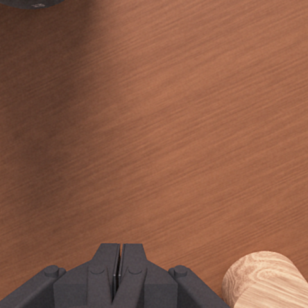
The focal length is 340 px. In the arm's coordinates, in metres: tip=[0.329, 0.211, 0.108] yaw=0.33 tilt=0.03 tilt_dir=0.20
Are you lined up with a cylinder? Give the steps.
Cylinder: at (266, 284)
Where the gripper would land: (125, 204)
Offset right in the image ≈ 0.074 m
Offset up in the image ≈ -0.035 m
Image right, in the arm's axes = (cos(yaw), sin(yaw)) = (cos(0.33), sin(0.33)) = (0.946, 0.324)
Image up, in the arm's axes = (-sin(yaw), cos(yaw)) = (-0.324, 0.946)
Move = offset right × image right + offset up × image up = 0.074 × (0.946, 0.324) + (-0.035) × (-0.324, 0.946) = (0.081, -0.009) m
New position = tip + move = (0.329, 0.211) + (0.081, -0.009) = (0.410, 0.202) m
Distance to move = √(0.081² + (-0.009)²) = 0.081 m
Lined up (within 0.02 m)? 0.081 ≥ 0.02, so no
